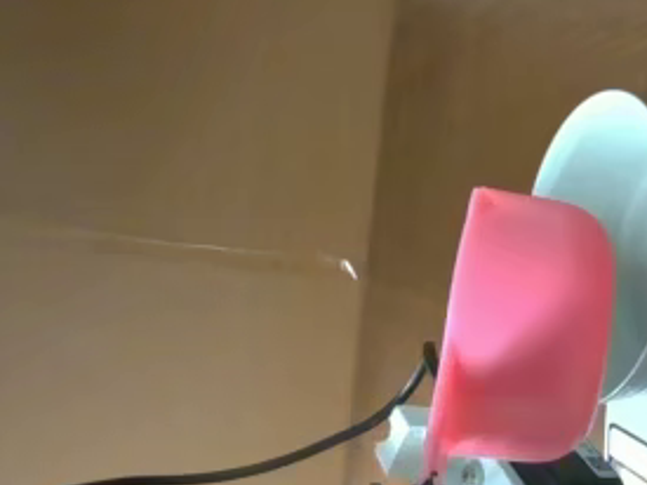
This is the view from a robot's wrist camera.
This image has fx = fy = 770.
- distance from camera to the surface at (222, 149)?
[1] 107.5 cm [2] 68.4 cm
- 1
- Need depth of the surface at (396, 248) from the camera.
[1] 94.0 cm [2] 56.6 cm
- 1
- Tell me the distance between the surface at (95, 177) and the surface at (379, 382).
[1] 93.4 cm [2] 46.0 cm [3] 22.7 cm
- 2
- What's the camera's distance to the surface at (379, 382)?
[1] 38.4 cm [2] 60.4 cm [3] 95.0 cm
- 3
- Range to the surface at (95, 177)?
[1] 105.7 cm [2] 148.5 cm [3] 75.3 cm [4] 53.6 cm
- 1
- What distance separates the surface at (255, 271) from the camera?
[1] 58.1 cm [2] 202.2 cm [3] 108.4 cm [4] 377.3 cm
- 3
